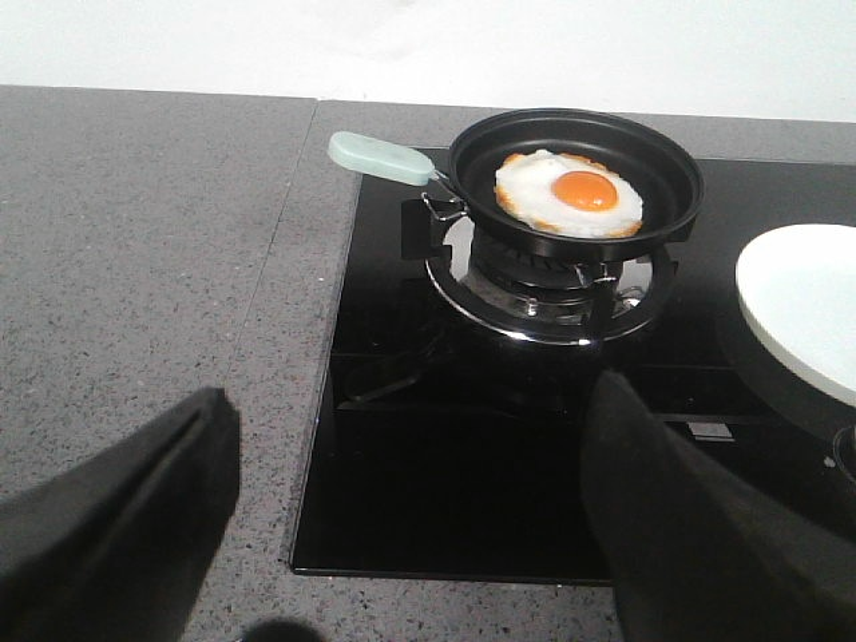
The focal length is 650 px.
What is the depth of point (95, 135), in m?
0.619
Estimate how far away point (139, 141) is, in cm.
61.5
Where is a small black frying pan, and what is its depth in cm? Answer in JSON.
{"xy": [586, 131], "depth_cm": 48.5}
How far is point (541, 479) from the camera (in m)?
0.350
